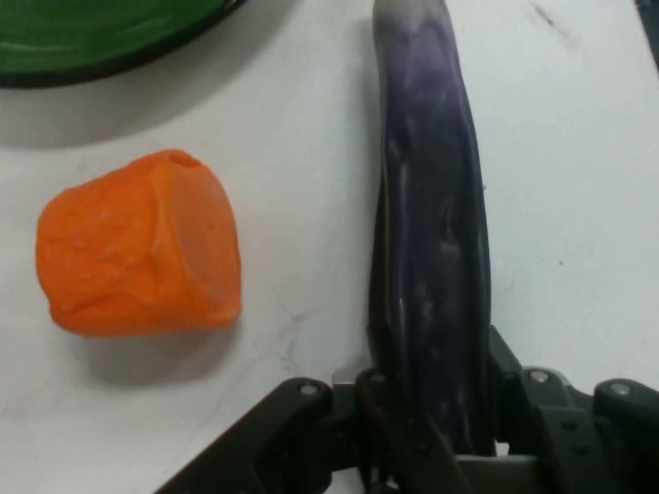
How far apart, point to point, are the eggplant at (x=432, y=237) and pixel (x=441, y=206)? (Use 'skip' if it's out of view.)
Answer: 0.9 centimetres.
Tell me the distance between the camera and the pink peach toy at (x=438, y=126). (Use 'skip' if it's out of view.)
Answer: skip
